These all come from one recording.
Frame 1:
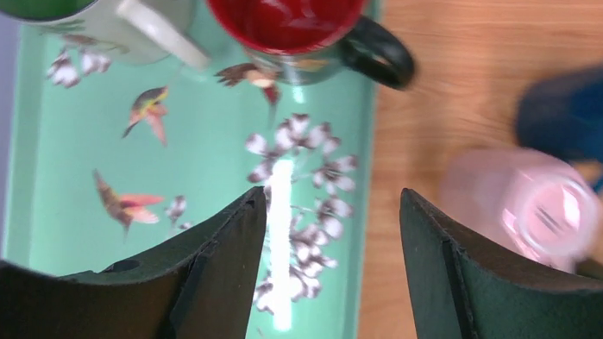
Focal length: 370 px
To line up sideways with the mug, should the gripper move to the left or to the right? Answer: Left.
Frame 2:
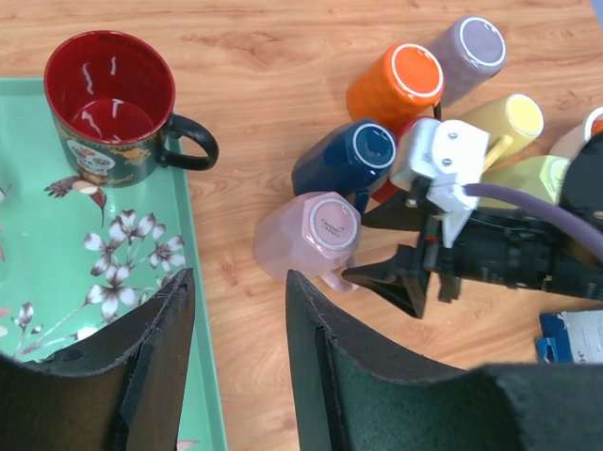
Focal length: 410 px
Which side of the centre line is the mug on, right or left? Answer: Left.
